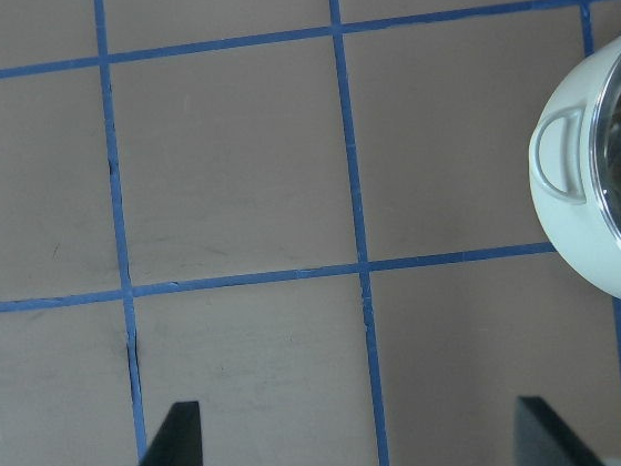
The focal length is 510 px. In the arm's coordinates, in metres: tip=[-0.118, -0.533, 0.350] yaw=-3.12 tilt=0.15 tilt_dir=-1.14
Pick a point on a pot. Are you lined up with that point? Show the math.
Pot: at (597, 144)
Where the gripper would land: (347, 294)
Offset right in the picture ≈ 0.179 m
Offset up in the picture ≈ 0.120 m
Picture right, in the arm's axes = (cos(yaw), sin(yaw)) = (cos(-3.12), sin(-3.12)) = (-1.000, -0.022)
Picture up, in the arm's axes = (-sin(yaw), cos(yaw)) = (0.022, -1.000)
Move = offset right × picture right + offset up × picture up = 0.179 × (-1.000, -0.022) + 0.120 × (0.022, -1.000) = (-0.176, -0.124) m
Target = tip + move = (-0.118, -0.533) + (-0.176, -0.124) = (-0.294, -0.657) m
Distance to move = √((-0.176)² + (-0.124)²) = 0.215 m
Lined up (within 0.02 m)? 0.215 ≥ 0.02, so no
